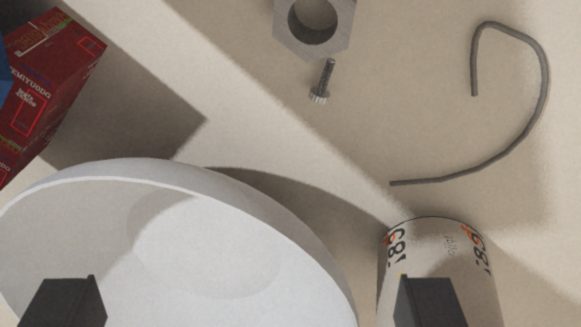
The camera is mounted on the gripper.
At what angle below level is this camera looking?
Approx. 52 degrees.

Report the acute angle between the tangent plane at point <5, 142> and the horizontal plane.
Approx. 0 degrees.

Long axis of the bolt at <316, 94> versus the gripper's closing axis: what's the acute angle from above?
Approx. 75 degrees.

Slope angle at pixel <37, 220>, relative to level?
Approx. 50 degrees.

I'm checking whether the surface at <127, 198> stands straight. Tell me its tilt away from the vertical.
Approx. 61 degrees.

